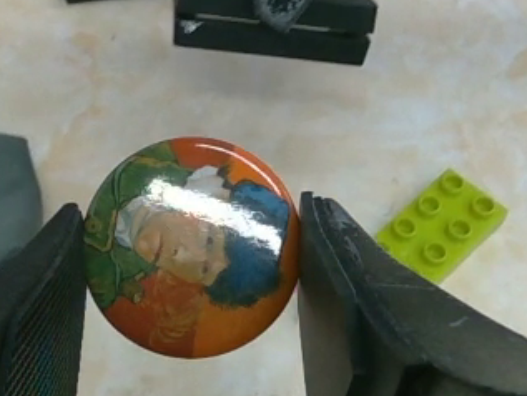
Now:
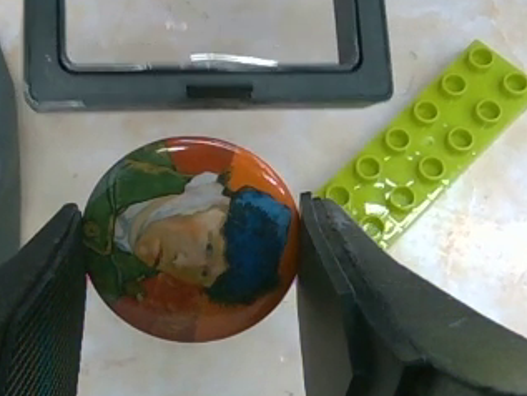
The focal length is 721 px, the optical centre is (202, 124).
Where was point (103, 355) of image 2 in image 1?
out of view
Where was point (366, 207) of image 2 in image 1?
hidden
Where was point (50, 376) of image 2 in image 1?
on the gripper
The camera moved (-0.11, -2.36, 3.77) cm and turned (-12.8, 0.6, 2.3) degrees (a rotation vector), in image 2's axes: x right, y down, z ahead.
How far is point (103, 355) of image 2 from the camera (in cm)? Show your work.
In image 1: out of view, so can't triangulate
Depth ≈ 25.6 cm
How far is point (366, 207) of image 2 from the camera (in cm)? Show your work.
In image 1: hidden, so can't triangulate
Depth ≈ 26.0 cm
